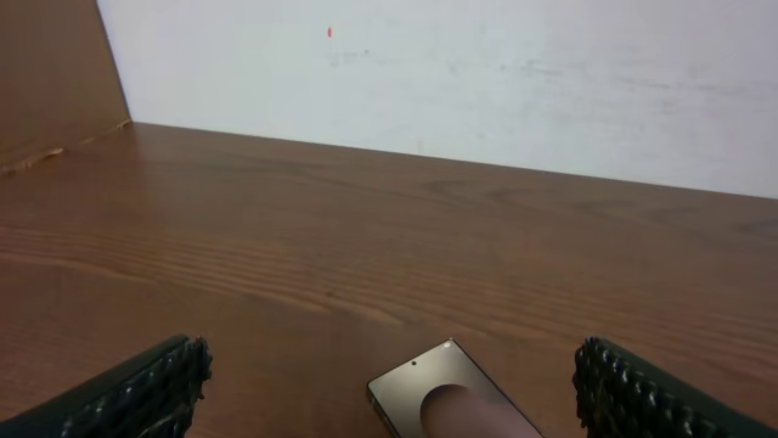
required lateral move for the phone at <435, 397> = right
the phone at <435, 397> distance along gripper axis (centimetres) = 11
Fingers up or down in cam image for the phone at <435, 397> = down
